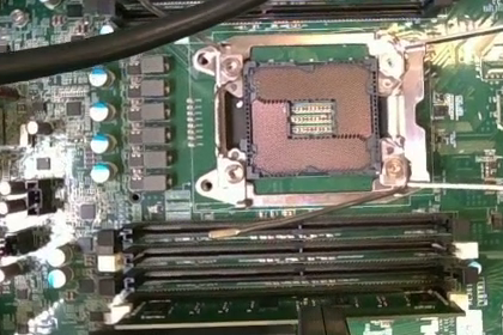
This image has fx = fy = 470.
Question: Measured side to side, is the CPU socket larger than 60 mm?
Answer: yes

